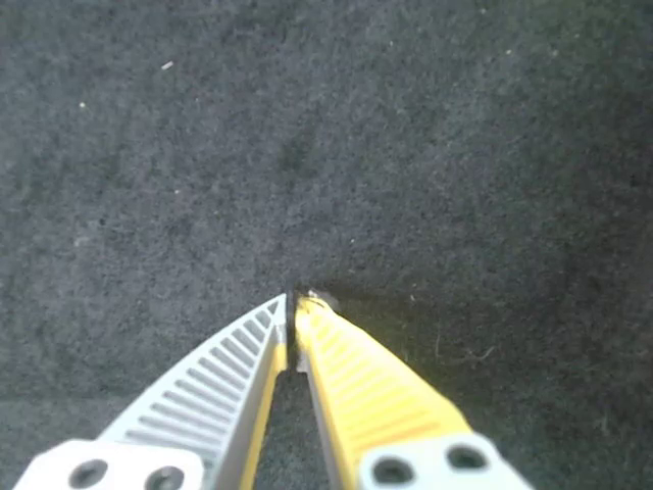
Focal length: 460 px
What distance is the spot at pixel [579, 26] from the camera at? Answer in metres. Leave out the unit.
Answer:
0.111
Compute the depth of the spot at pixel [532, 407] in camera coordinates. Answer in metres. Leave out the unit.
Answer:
0.126
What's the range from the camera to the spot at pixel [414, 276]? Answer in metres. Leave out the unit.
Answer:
0.122
